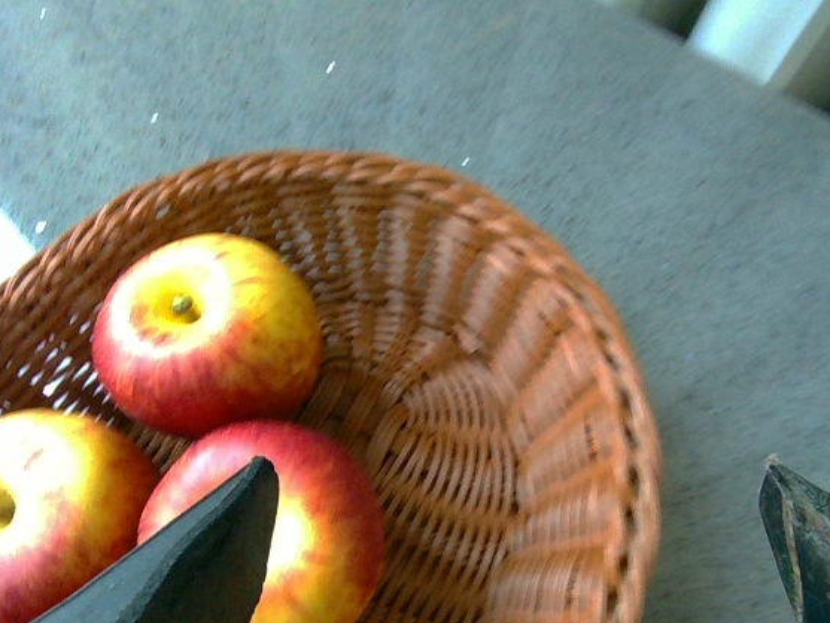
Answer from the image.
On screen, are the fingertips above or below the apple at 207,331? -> below
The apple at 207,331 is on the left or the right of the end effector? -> left
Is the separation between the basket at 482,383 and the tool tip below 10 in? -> yes
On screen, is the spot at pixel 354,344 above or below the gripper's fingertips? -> above
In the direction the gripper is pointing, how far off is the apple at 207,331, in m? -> 0.103 m
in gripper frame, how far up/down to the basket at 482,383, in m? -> down by 0.074 m
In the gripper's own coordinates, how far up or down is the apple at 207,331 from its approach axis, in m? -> down by 0.026 m
